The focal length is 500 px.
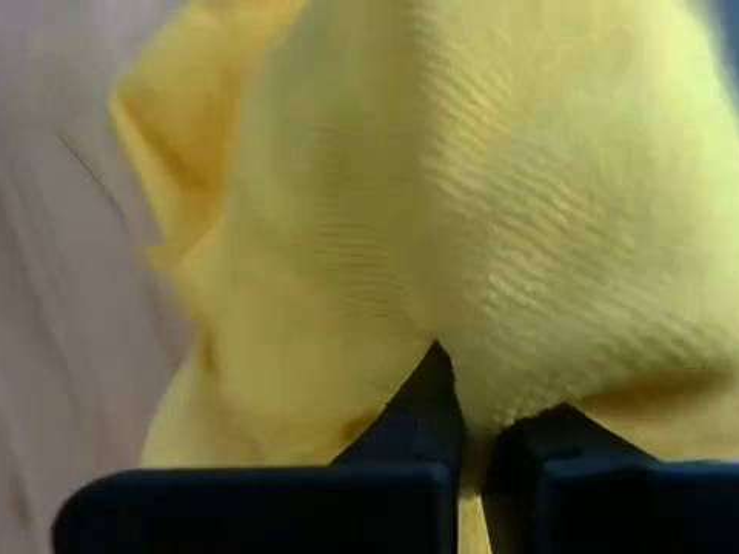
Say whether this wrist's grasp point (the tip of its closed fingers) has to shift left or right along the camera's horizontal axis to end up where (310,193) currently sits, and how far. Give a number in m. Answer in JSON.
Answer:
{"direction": "left", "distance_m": 0.036}

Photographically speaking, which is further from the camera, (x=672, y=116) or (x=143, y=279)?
(x=143, y=279)

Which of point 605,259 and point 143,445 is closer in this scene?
point 605,259

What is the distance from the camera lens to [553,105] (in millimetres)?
90

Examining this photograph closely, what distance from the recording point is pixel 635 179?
0.283 feet

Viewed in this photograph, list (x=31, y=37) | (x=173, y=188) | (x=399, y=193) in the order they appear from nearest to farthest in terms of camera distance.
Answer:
1. (x=399, y=193)
2. (x=173, y=188)
3. (x=31, y=37)

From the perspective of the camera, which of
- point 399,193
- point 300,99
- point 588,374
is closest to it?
point 588,374

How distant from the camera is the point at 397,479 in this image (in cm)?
3.5

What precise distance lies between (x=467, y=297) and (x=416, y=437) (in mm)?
30

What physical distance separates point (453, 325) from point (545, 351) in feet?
0.055

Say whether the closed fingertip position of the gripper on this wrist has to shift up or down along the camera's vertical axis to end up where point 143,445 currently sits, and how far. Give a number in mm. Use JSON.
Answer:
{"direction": "down", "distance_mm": 58}

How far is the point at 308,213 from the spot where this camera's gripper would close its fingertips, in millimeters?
53

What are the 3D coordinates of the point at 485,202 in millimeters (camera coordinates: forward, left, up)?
(87, -21, 13)

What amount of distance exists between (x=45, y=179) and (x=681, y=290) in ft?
0.909

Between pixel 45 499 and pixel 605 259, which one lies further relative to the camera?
pixel 45 499

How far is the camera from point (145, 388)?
245mm

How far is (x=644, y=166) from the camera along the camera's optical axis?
0.087 metres

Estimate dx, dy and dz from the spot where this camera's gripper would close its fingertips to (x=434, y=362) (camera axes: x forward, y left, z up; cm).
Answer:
(-1.6, 1.0, 0.3)

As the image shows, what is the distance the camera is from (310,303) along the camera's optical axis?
5.20 inches

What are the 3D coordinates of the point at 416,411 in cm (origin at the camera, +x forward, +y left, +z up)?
(7.2, -0.7, -1.9)

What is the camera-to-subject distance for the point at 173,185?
22.0 centimetres

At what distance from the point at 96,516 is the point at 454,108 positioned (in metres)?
0.080

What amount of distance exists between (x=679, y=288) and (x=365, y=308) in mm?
66

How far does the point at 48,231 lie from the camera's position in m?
0.254

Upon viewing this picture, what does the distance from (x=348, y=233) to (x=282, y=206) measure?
0.025 m

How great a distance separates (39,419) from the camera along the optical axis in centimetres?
24.5

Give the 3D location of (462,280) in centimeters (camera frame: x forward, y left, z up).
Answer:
(8.7, -1.7, -0.1)
